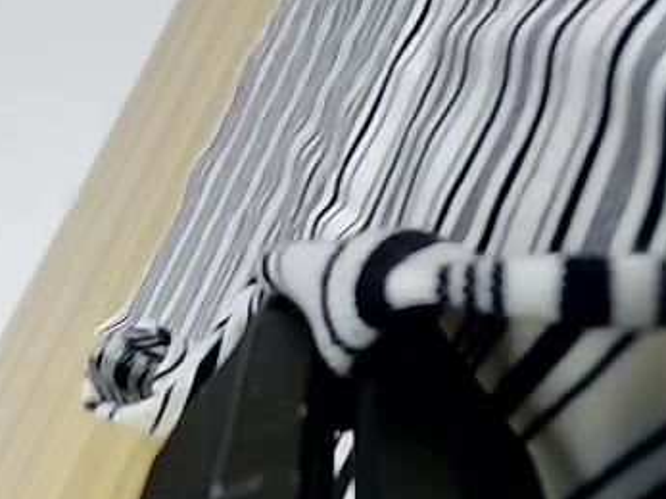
Operator: How far is pixel (198, 315) from me, looking through this camera?
Robot: 27.2 centimetres
Operator: Camera distance of pixel (570, 267)?
Robot: 6.8 centimetres
Operator: which of pixel (250, 434) and pixel (590, 144) does the camera see from farther away
Robot: pixel (590, 144)
Operator: Need depth of pixel (263, 190) from the camera.
Robot: 27.5 centimetres
